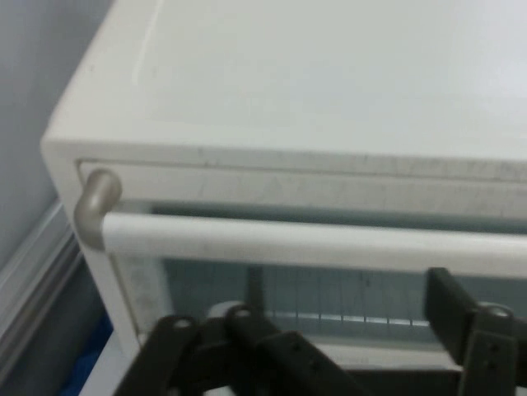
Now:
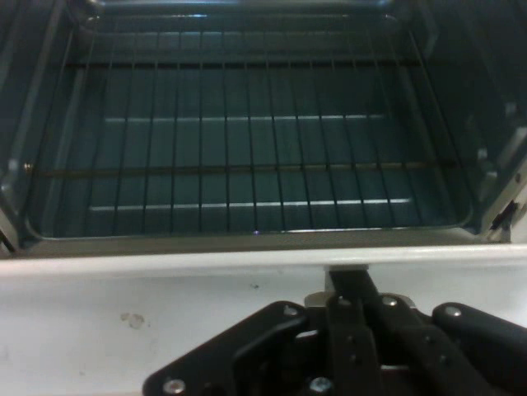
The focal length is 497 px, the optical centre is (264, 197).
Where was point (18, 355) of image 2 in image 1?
out of view
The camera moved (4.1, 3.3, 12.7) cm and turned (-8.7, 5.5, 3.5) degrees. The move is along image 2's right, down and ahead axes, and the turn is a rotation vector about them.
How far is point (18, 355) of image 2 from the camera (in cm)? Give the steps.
In image 1: out of view, so can't triangulate
Depth ≈ 36.5 cm
